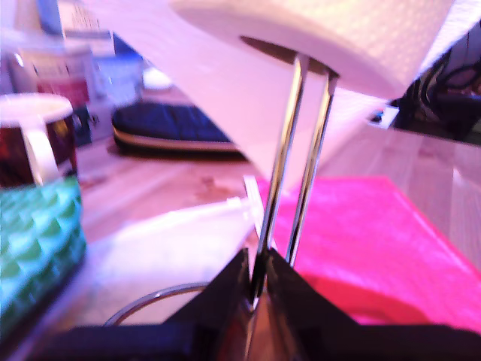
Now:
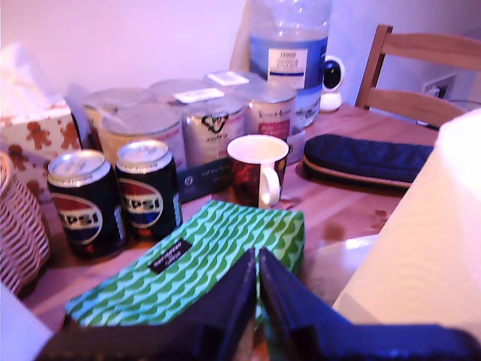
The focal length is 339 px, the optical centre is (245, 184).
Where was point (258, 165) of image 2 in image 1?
[17, 129]
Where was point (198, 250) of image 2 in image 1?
out of view
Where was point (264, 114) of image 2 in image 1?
[42, 72]
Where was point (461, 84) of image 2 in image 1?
hidden
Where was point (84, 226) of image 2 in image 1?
out of view
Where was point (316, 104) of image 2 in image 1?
[137, 78]
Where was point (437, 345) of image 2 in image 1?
on the gripper
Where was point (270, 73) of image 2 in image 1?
[65, 33]
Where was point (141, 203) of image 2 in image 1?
out of view
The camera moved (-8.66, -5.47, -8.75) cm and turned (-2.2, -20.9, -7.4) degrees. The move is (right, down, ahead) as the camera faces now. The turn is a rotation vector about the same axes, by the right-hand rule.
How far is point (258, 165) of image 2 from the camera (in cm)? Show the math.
Match in image 1: (17, 129)
Lens distortion: small
Corrected for the turn = (17, 129) rotated by (2.2, 20.9, 7.4) degrees = (173, 107)
Shift in x = 173 - 258 = -85 px
Pixels from centre = 173 - 245 = -72 px
Depth = (focal length · move right - pixels from centre · move ahead) / shift = (339 · (-8.66) - (-72) · (-8.75)) / (-85) = (-2935.74 - 630) / (-85) = -3565.74 / (-85) = 41.9 cm
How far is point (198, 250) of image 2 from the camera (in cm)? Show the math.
Match in image 1: out of view, so can't triangulate
Depth by eye ≈ 38.2 cm
